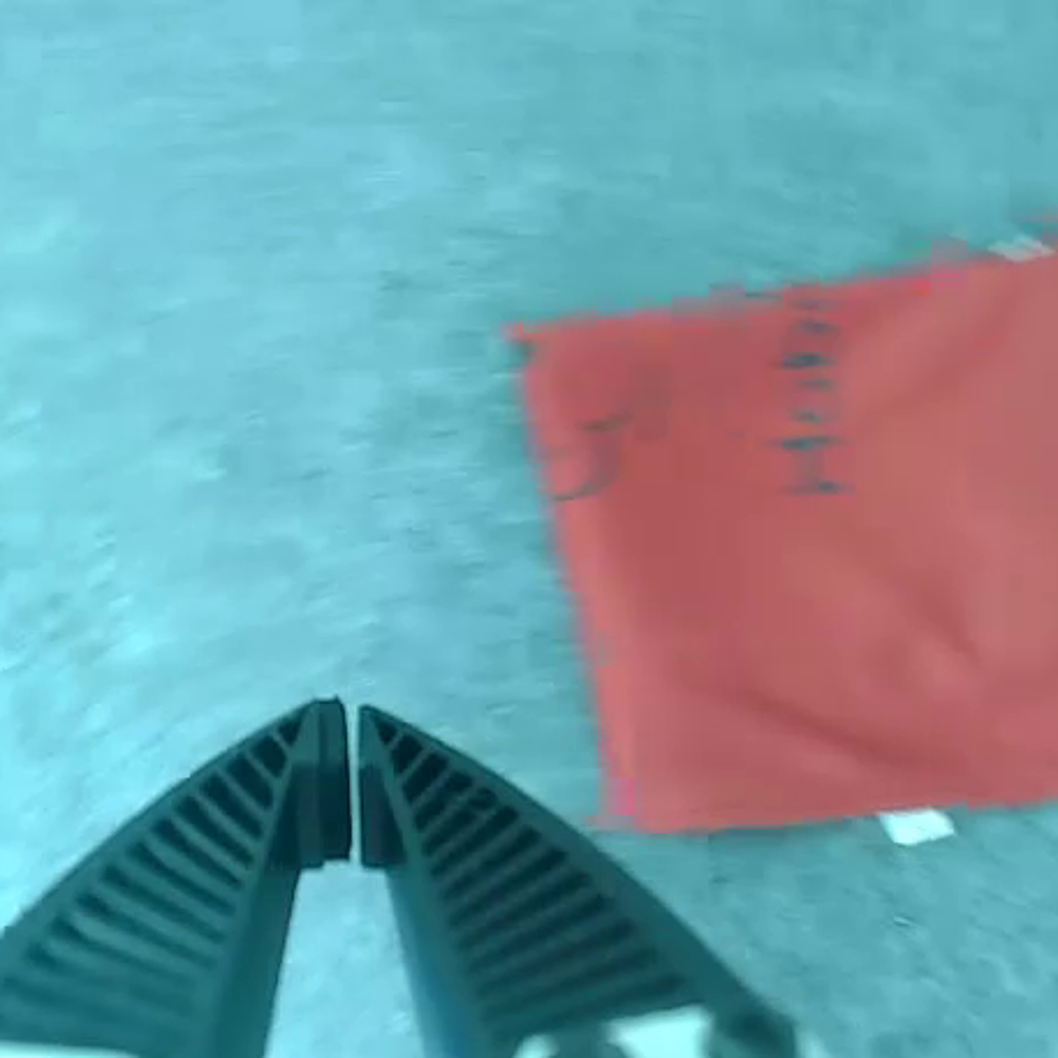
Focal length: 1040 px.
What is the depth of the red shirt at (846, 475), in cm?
30.0
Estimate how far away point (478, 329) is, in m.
0.324
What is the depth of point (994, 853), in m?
0.289
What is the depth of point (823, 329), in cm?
30.8
